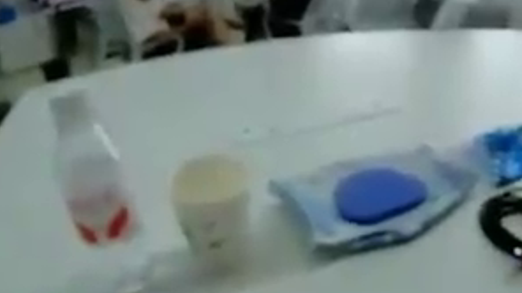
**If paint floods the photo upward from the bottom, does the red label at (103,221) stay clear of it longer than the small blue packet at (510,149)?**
No.

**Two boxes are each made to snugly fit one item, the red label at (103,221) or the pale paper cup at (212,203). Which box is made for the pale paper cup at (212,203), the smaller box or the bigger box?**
The bigger box.

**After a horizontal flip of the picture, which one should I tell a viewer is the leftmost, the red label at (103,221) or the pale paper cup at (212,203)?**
The pale paper cup.

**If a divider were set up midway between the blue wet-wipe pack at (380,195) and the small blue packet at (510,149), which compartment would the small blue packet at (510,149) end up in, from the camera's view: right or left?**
Right.

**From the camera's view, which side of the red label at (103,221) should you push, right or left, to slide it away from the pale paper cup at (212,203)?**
Right.

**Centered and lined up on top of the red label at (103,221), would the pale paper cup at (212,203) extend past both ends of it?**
Yes.

